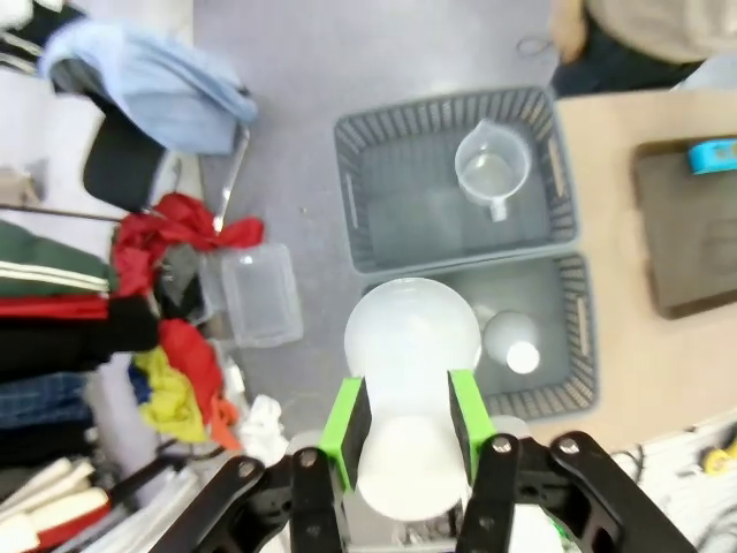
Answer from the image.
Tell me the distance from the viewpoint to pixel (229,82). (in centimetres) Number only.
135.1

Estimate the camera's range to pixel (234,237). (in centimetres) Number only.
159.9

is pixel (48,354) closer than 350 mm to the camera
No.

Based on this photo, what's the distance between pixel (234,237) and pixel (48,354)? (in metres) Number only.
0.886

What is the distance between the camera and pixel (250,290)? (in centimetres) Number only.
162.9

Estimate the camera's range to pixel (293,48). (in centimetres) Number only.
161.5

